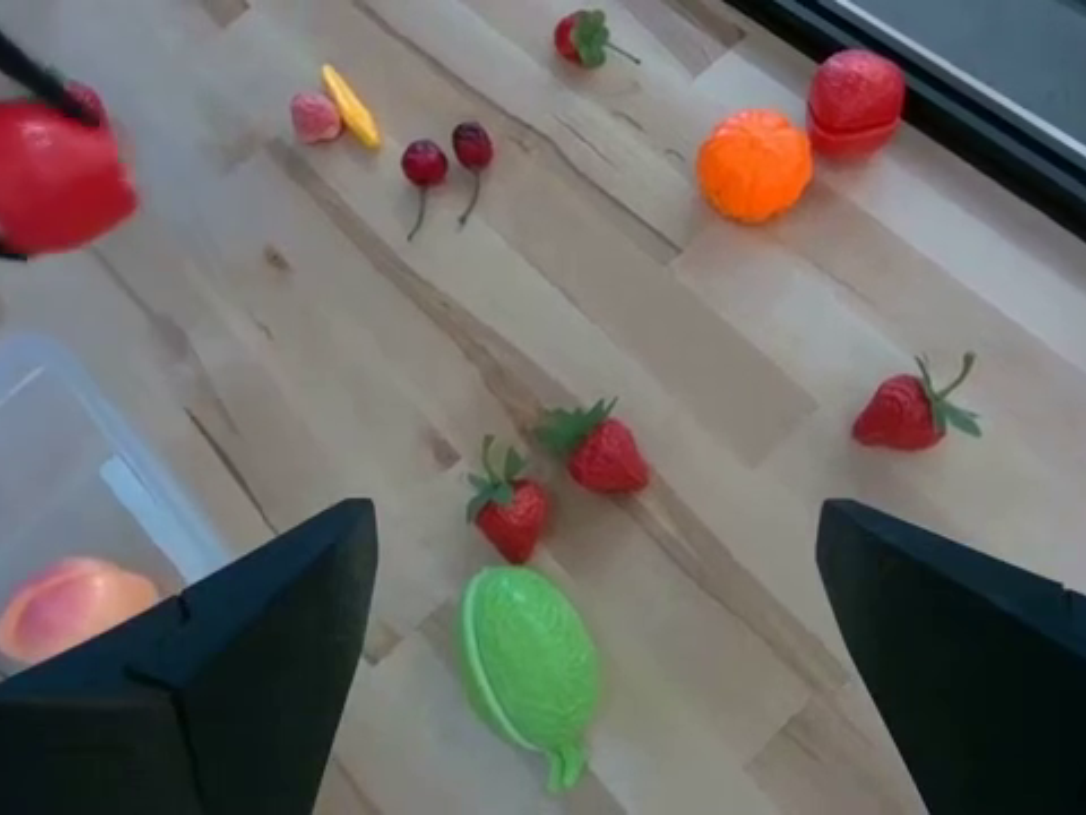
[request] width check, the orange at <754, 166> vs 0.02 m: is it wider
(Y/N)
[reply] Y
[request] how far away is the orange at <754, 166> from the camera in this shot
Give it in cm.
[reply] 33.0 cm
